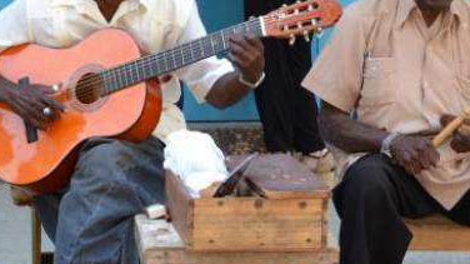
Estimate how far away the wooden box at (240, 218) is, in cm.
371.1
